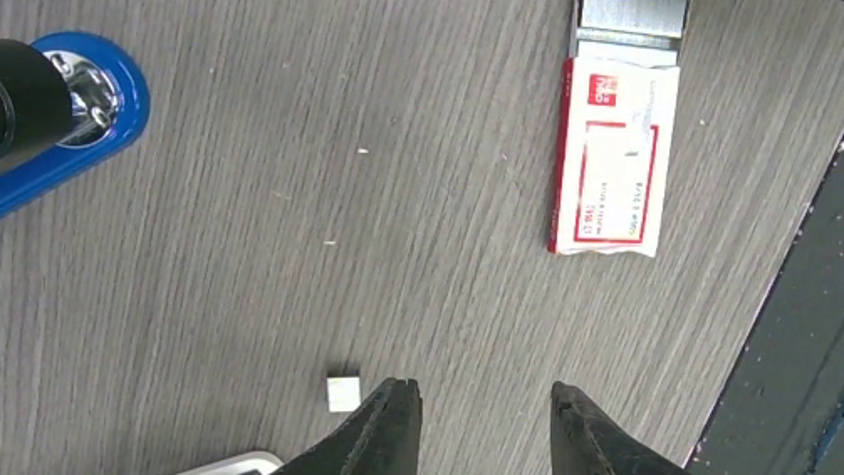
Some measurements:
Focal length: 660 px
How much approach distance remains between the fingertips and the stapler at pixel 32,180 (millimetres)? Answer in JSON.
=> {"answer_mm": 84}
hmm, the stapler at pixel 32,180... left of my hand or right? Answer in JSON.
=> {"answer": "left"}
